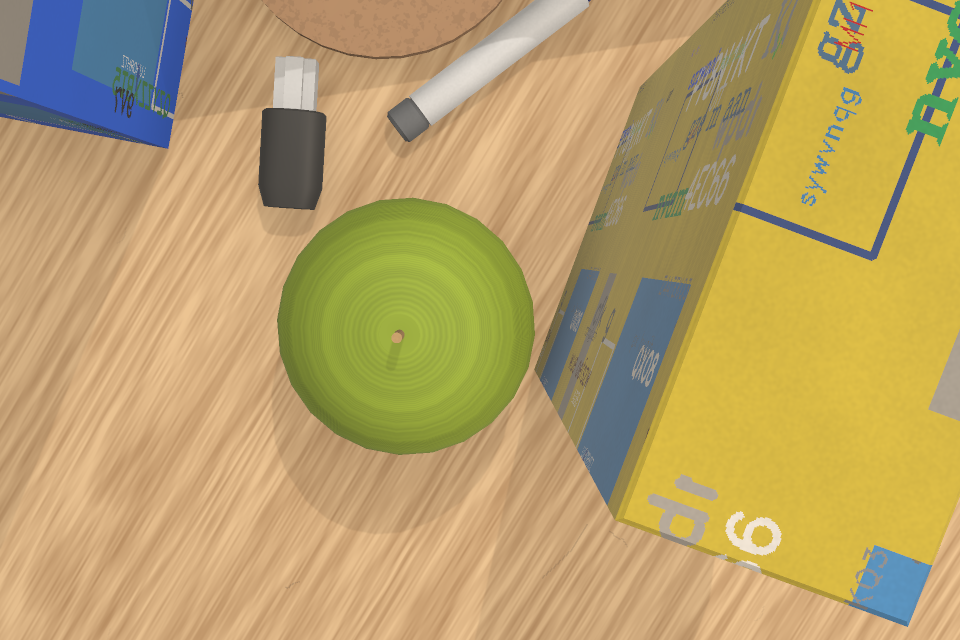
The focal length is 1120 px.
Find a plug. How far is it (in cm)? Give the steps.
Location: (292, 138)
Opposite edges: (289, 207), (297, 57)
Size in pixels = √((297 - 289)² + (207 - 57)²) = 150 px
True size ≈ 4.3 cm
Depth = focal length × true size / size in pixels = 1120 × 4.3 / 150 = 32.1 cm
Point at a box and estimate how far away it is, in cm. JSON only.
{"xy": [780, 299], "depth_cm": 14.4}
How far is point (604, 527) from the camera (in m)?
0.34
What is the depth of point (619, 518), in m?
0.14
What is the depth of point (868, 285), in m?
0.14
